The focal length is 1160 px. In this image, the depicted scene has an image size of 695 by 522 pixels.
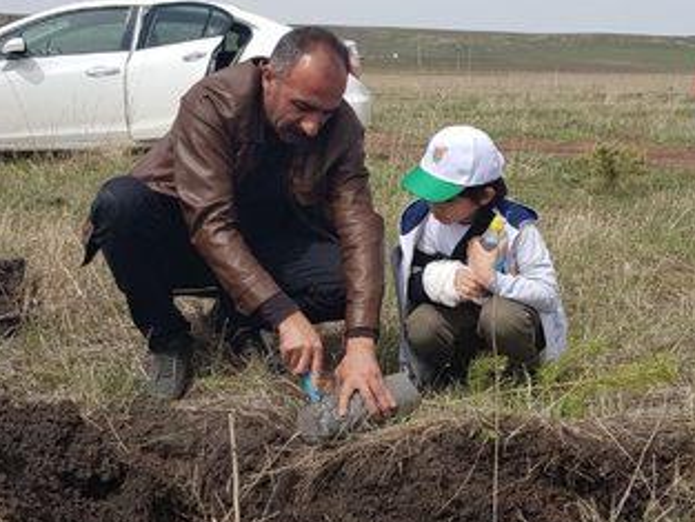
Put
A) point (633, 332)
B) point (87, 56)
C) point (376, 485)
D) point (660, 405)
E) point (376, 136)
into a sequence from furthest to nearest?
point (376, 136)
point (87, 56)
point (633, 332)
point (660, 405)
point (376, 485)

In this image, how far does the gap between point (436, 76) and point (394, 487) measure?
1639 inches

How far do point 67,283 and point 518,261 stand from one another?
6.34 ft

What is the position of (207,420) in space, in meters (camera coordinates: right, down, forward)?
(-0.37, 0.42, 3.11)

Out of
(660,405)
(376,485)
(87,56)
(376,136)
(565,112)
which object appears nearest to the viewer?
(376,485)

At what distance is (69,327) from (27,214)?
7.91 feet

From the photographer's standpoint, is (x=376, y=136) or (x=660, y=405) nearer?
(x=660, y=405)

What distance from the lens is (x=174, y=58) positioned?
899cm

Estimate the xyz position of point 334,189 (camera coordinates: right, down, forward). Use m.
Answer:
(-0.04, -0.21, 3.47)

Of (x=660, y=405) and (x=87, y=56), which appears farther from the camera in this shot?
(x=87, y=56)

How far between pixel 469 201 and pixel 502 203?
13 cm

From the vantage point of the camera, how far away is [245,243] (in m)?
3.38

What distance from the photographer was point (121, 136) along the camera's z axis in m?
9.11

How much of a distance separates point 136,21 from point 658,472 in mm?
7209

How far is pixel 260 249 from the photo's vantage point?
12.1 feet

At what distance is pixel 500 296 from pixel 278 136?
31.6 inches

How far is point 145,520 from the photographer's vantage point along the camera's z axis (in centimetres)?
246

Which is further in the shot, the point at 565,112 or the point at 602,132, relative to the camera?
the point at 565,112

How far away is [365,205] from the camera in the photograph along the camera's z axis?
11.3 ft

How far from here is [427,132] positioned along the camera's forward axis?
12.4 meters

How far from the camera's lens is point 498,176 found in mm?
3329

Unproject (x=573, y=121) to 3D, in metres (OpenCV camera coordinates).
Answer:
(2.77, -1.71, 14.03)

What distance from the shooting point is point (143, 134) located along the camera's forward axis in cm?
916
